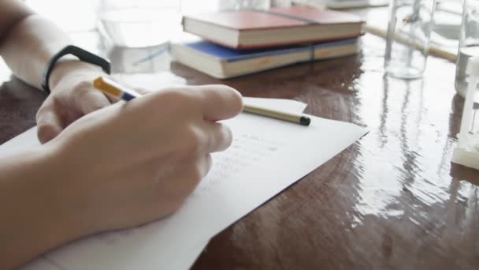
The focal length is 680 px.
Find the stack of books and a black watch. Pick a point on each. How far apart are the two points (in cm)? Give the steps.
Stack of books: at (266, 39), depth ~ 74.8 cm
Black watch: at (79, 56), depth ~ 67.3 cm
Offset in the image plane ~ 18.9 cm
Depth offset = 74.8 - 67.3 = 7.5 cm
Straight-line distance = sqrt(offset in the image plane**2 + depth offset**2) = sqrt(18.9**2 + 7.5**2) = 20.3 cm
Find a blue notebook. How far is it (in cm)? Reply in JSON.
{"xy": [255, 58], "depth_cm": 75.0}
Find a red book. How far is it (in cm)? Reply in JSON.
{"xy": [272, 27], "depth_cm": 74.5}
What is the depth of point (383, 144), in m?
0.587
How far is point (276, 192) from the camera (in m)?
0.518
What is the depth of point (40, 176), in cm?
46.6
